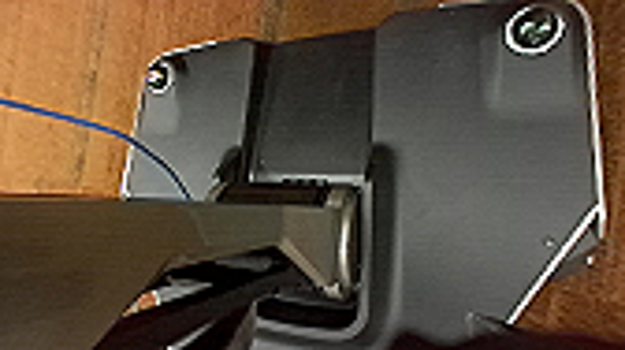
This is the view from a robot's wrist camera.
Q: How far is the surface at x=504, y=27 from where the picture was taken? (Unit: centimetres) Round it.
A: 38
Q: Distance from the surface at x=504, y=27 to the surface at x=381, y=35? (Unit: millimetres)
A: 139
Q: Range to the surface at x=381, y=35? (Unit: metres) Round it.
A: 0.43
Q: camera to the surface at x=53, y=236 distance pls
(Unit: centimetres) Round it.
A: 11
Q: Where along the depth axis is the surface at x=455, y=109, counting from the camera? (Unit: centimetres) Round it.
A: 39
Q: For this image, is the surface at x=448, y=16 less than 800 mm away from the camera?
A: yes
